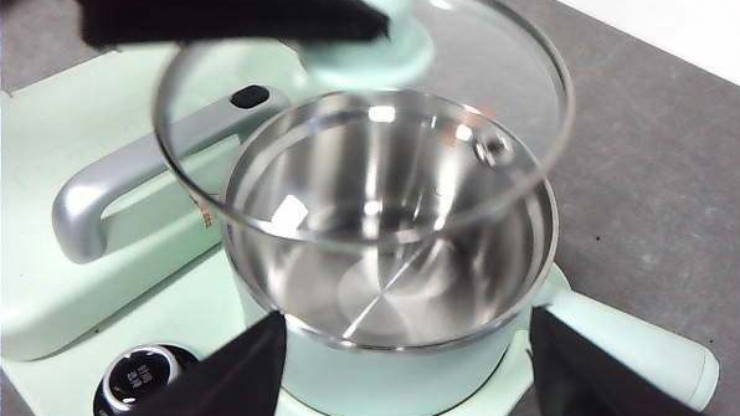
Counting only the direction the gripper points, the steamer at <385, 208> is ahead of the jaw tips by 190 mm.
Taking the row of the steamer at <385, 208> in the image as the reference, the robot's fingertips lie below it.
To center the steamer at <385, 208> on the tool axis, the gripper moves 13 mm to the left and 51 mm down.
